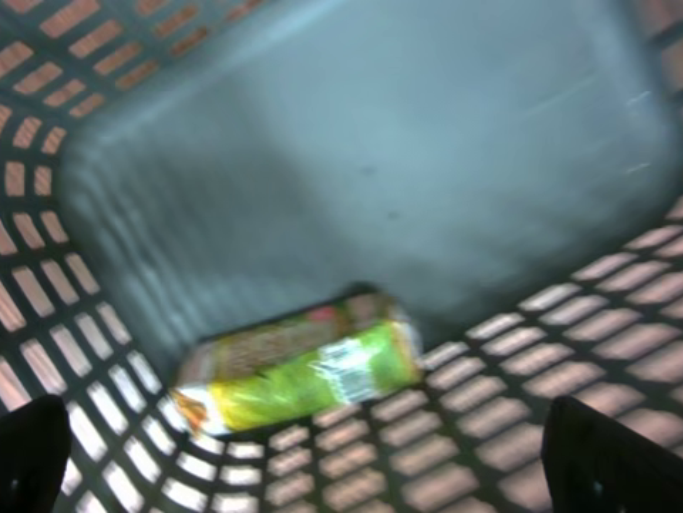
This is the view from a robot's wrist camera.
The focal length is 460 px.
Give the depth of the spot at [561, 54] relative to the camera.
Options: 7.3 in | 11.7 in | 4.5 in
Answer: 11.7 in
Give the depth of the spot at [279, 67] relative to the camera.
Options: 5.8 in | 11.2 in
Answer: 11.2 in
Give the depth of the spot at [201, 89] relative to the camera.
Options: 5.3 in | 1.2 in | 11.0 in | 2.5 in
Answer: 11.0 in
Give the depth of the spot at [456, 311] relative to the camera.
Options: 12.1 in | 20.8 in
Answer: 12.1 in
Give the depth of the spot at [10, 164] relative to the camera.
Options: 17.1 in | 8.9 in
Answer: 8.9 in
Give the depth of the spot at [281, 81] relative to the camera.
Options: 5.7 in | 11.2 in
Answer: 11.2 in
